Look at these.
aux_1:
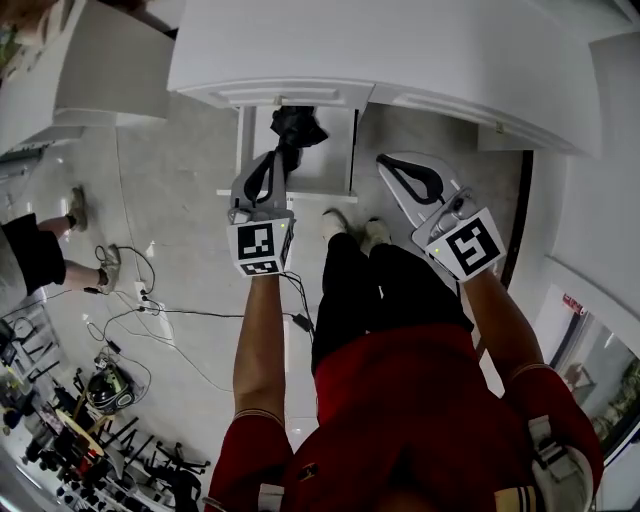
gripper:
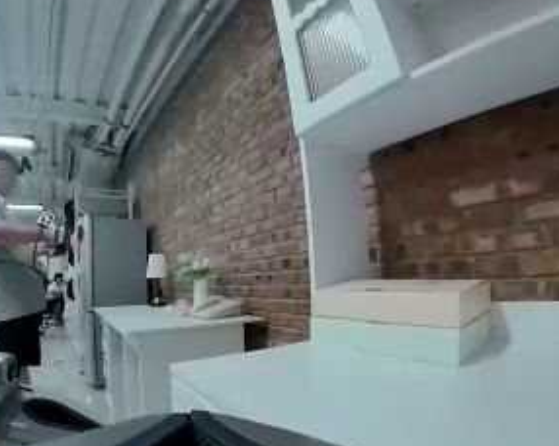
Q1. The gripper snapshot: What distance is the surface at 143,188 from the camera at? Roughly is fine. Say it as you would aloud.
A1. two hundred eighty-nine centimetres

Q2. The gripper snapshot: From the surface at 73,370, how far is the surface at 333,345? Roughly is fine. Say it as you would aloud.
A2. three hundred thirteen centimetres

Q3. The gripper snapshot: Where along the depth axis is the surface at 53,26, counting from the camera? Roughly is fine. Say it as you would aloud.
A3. one hundred seventy-five centimetres

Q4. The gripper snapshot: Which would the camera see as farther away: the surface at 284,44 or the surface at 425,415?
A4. the surface at 284,44

